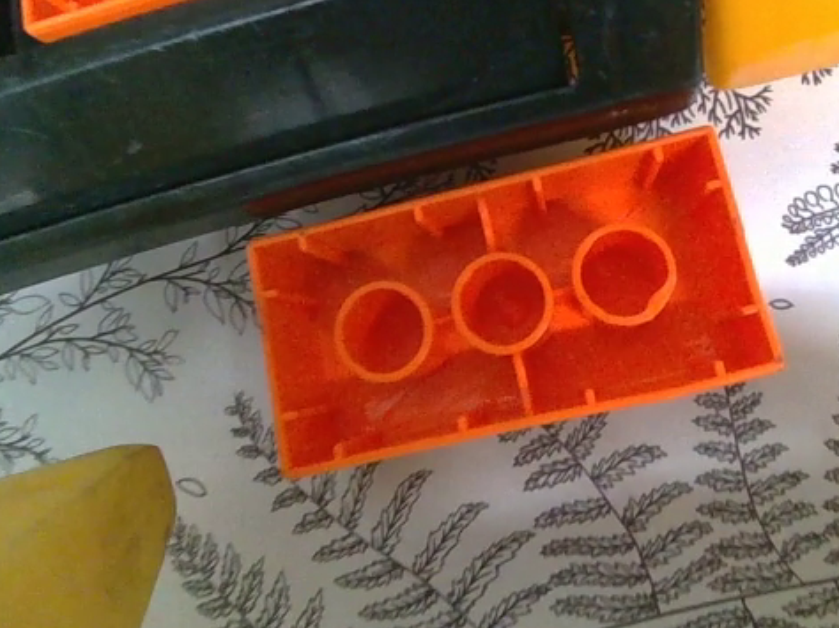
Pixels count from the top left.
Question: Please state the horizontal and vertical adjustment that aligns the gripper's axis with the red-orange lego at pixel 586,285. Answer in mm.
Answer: Move 11 millimeters right and 22 millimeters up.

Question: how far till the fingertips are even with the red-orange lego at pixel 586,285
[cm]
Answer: It's 1.3 centimeters.

